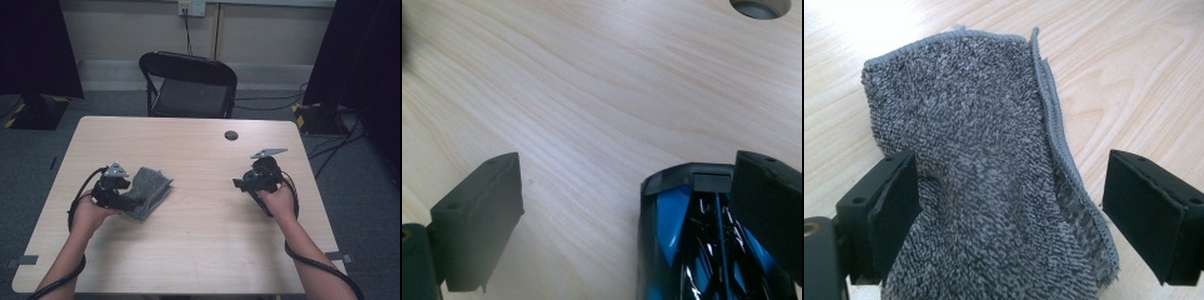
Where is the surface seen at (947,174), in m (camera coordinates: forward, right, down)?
(0.120, -0.026, 0.011)

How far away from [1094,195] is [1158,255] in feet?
0.284

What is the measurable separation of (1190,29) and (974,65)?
214 millimetres

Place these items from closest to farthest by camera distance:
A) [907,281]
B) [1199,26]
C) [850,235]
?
[850,235] → [907,281] → [1199,26]

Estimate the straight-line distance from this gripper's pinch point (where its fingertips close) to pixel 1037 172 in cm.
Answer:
3.7

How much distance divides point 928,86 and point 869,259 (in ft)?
0.284

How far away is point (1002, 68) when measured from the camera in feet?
0.500

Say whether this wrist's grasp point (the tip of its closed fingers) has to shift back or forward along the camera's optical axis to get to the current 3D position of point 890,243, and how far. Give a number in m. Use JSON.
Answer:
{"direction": "back", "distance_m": 0.039}

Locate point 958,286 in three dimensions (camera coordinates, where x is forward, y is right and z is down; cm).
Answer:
(9.7, -1.7, 5.0)

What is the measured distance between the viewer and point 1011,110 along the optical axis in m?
0.151

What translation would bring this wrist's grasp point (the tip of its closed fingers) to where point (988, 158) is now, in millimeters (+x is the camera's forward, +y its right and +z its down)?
(16, -9, -3)

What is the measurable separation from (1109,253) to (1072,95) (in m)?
0.114

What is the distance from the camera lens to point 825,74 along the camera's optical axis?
179 mm

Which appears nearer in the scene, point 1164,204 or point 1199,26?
point 1164,204

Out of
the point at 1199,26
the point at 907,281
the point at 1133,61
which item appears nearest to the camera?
the point at 907,281

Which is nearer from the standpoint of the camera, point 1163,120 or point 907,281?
point 907,281

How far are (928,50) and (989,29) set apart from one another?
0.327 ft

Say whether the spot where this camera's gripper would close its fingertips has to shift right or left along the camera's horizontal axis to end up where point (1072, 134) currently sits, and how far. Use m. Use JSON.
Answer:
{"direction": "right", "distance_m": 0.042}

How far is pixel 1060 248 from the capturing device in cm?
12.0

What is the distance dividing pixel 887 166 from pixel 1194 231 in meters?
0.085

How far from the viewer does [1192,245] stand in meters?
0.071

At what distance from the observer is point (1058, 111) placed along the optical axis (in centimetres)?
17.1

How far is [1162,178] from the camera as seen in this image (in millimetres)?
81

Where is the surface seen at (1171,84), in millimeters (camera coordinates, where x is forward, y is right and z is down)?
(212, 126, -49)

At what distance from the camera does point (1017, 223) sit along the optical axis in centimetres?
11.8

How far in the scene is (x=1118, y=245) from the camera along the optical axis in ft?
0.492
